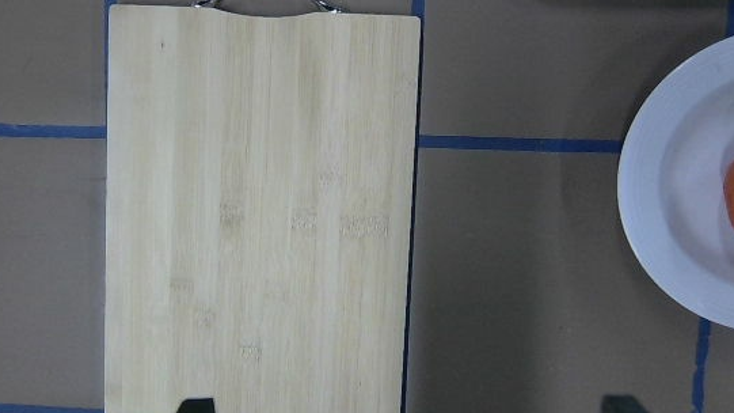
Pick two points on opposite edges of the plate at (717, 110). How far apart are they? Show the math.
Actual size: about 19.6 cm
Edges: (700, 52), (700, 314)
Size in pixels = 314 - 52 = 262 px
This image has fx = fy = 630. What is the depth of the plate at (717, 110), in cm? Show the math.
Depth = focal length * actual size / size in pixels = 630 * 19.6 / 262 = 47.1 cm
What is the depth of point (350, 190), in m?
0.49
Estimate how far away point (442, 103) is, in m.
0.49
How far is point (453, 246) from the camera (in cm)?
50.4
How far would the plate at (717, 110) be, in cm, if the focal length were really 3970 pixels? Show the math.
Depth = focal length * actual size / size in pixels = 3970 * 19.6 / 262 = 297.0 cm
